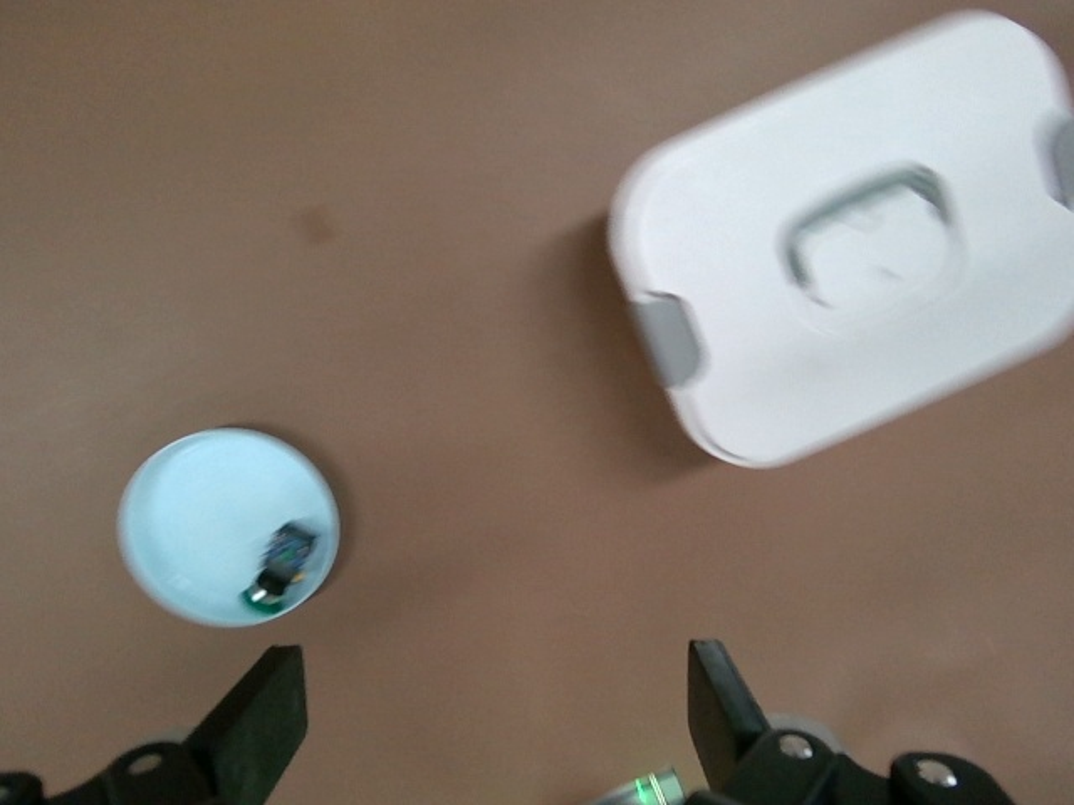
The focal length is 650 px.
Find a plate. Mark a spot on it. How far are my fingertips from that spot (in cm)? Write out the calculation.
Where the fingertips would meet: at (501, 655), depth ≈ 16.4 cm
Plate: at (203, 507), depth ≈ 59.3 cm
Ahead = object depth − fingertip depth = 59.3 − 16.4 = 42.9 cm
Right of the fingertips ≈ -30.0 cm
Down from the fingertips ≈ 2.7 cm
Straight-line distance = √(ahead² + right² + down²) = √(42.9² + (-30.0)² + 2.7²) = 52.4 cm
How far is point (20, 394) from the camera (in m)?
0.565
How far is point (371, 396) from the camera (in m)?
0.593
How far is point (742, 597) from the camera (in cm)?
66.2
